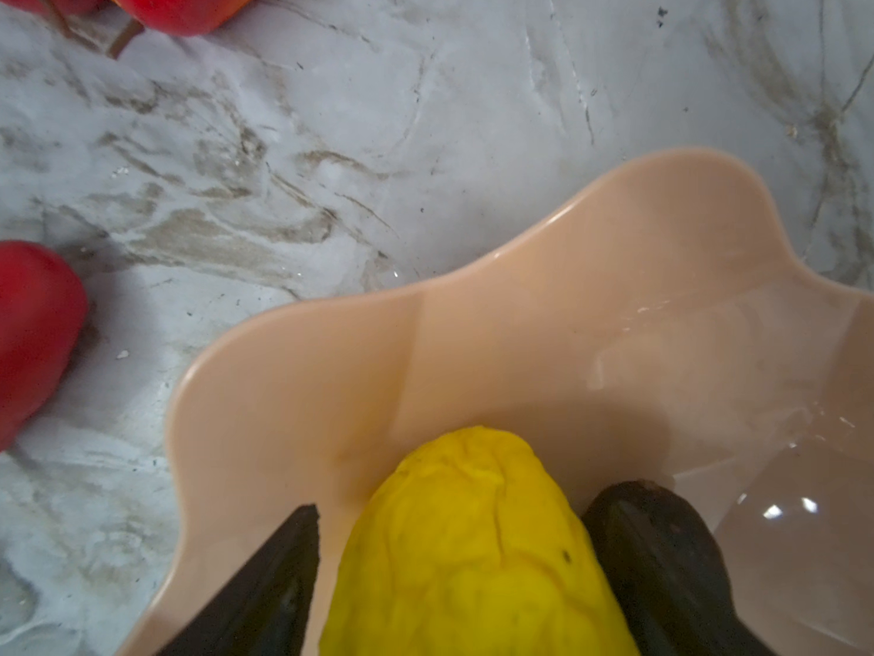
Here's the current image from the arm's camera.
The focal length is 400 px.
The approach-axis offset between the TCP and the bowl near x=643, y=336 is 3.1 cm.
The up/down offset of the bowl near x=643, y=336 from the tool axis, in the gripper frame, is 3.0 cm up.
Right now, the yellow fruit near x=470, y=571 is 2.1 cm from the gripper tips.
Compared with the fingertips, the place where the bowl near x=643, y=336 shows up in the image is higher.
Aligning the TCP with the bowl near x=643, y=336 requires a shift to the right.
